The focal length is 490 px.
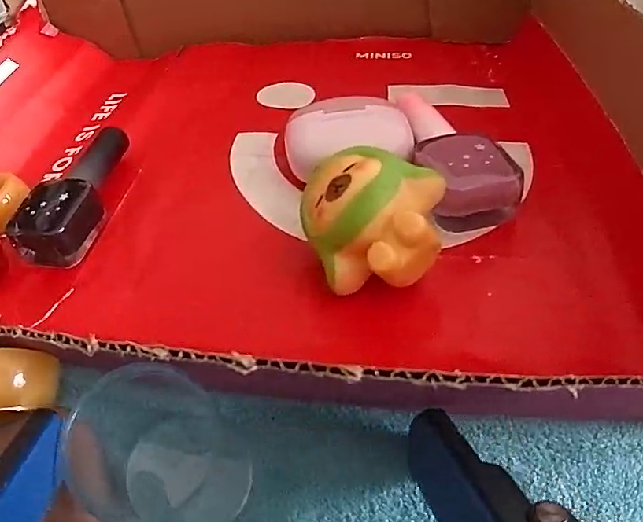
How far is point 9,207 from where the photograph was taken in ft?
0.641

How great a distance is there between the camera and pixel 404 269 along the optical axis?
13.5cm

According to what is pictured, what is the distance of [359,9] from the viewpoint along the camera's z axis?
0.929 ft

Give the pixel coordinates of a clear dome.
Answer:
(157, 462)

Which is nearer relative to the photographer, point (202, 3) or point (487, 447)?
point (487, 447)

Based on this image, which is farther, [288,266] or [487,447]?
[288,266]

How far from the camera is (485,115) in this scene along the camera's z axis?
227 mm

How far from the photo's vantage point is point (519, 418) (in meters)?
0.123

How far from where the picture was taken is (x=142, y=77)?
304 millimetres

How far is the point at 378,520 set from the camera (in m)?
0.108

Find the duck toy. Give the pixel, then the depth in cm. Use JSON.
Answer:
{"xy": [373, 218], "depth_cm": 13.4}

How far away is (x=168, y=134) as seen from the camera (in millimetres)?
234

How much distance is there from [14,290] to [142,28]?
23.1 centimetres

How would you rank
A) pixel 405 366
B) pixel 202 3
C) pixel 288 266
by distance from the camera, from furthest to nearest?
pixel 202 3 → pixel 288 266 → pixel 405 366

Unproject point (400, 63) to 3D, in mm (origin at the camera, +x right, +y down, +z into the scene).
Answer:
(52, -119, 274)

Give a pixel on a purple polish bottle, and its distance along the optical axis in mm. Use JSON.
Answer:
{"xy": [475, 171], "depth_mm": 162}

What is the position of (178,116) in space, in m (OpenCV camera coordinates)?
(-0.076, -0.080, 0.248)

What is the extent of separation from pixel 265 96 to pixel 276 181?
8.1cm

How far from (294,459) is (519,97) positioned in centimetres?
21.6

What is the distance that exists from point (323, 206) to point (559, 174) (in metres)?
0.113
